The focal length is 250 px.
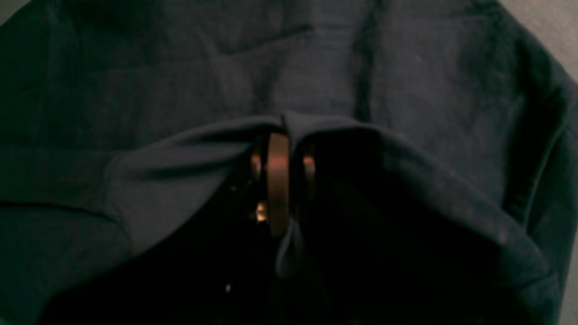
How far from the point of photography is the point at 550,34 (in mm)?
126

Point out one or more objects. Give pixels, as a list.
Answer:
- T-shirt [180,90]
